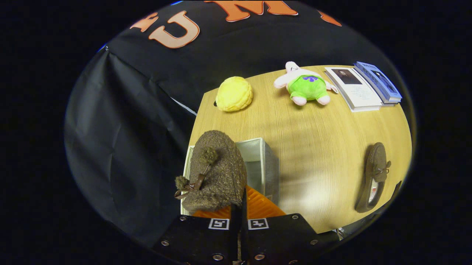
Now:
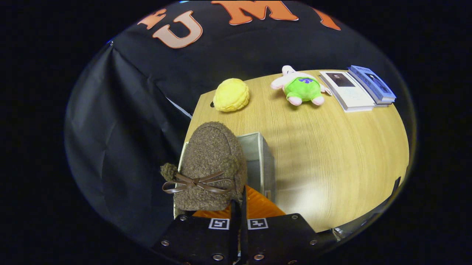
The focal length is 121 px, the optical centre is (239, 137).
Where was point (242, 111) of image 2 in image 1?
[246, 110]
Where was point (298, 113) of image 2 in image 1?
[303, 113]
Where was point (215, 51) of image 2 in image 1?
[215, 48]
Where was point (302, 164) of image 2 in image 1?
[305, 166]
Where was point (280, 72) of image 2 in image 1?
[284, 68]
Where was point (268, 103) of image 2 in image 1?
[272, 102]
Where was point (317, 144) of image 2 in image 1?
[321, 145]
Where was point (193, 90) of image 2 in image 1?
[196, 88]
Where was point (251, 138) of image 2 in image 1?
[252, 145]
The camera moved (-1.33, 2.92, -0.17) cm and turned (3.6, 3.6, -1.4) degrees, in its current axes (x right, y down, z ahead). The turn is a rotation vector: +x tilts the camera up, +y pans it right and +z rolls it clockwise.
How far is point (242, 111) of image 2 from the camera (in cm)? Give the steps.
Match in image 1: (246, 110)
Lens distortion: small
Without the rotation = (246, 110) rotated by (-3.6, -3.6, 1.4) degrees = (239, 118)
Parallax in y = 118 - 111 = 7 px, too small to triangulate
Estimated depth ~ 49.2 cm
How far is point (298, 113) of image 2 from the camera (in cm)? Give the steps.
Match in image 1: (303, 113)
Lens distortion: too large to triangulate
Estimated depth ~ 38.5 cm
